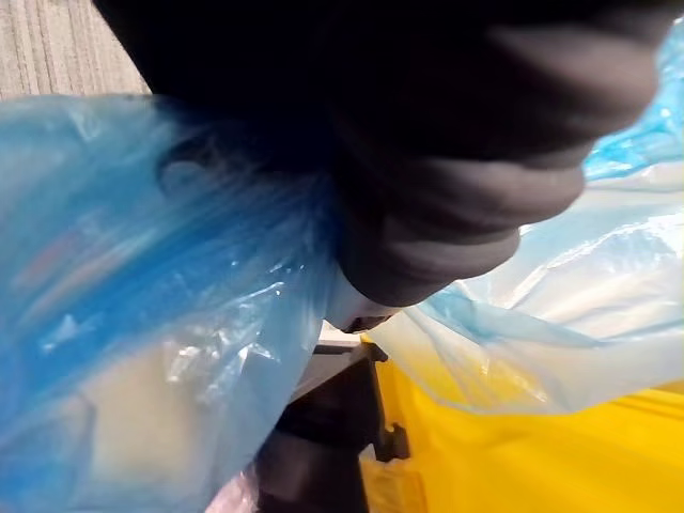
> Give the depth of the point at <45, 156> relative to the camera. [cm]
11.1 cm.
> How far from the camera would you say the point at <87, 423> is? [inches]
3.8 in.
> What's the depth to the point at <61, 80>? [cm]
50.6 cm.
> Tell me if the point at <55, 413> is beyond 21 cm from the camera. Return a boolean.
False
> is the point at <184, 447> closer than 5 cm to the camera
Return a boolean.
False
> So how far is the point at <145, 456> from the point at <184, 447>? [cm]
1.1 cm.
